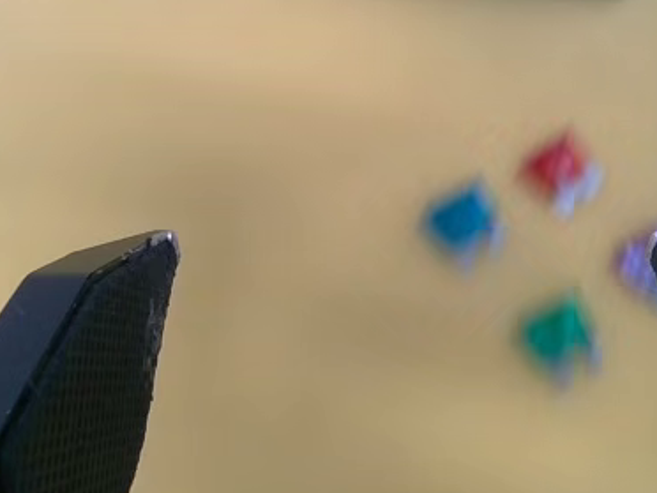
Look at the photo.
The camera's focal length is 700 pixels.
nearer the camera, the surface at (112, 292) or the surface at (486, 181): The surface at (112, 292).
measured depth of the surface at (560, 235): 198 mm.
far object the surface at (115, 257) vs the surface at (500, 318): The surface at (500, 318).
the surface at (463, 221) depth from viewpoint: 198 mm.
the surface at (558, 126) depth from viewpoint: 214 mm.
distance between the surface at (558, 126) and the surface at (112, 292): 172 mm.
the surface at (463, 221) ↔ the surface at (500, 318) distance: 30 mm.
